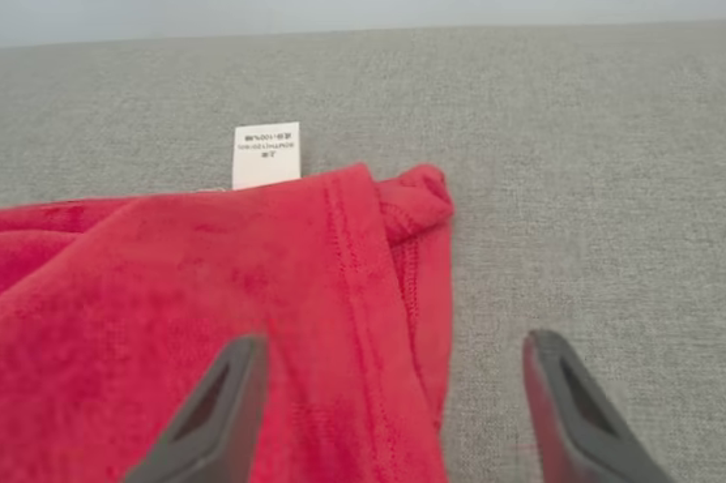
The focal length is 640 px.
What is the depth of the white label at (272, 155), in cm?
25.6
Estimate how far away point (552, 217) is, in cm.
24.3
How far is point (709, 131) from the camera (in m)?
0.278
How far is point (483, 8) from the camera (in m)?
0.508
